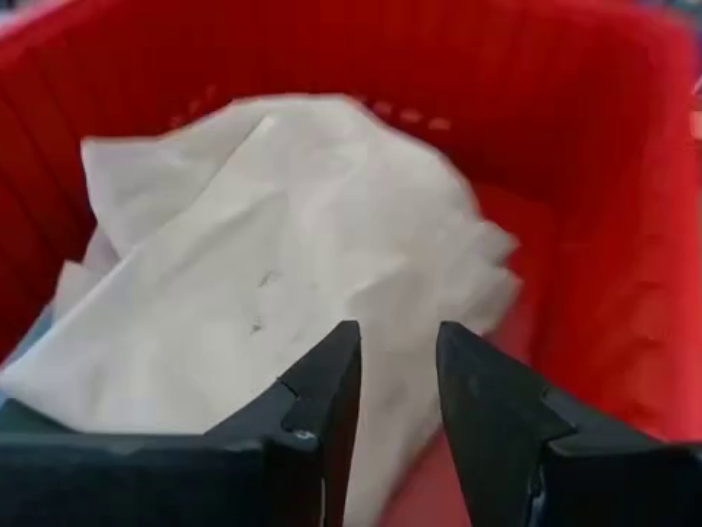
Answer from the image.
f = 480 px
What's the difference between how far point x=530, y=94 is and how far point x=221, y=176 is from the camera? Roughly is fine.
Something like 0.07 metres.
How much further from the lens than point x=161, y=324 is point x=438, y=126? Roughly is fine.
Around 0.19 metres deeper.
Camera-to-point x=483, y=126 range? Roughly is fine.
About 0.47 metres.
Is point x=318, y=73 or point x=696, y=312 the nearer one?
Going with point x=696, y=312.
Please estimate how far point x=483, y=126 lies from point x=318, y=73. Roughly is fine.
Straight line: 0.19 metres.
